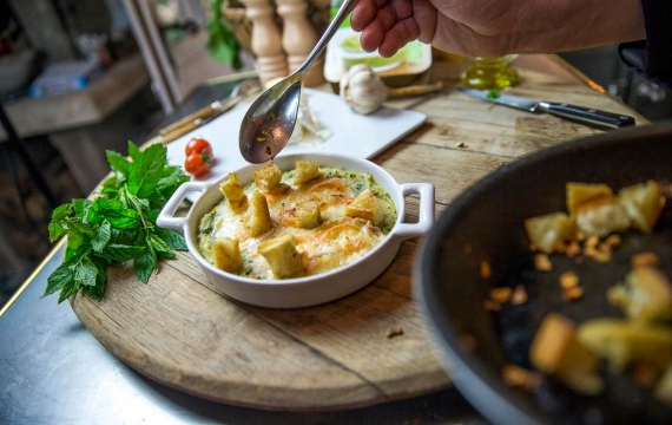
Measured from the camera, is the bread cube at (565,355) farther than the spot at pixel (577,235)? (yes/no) No.
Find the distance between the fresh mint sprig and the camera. 18.6 in.
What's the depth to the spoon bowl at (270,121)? 20.3 in.
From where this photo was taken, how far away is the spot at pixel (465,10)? 20.4 in.
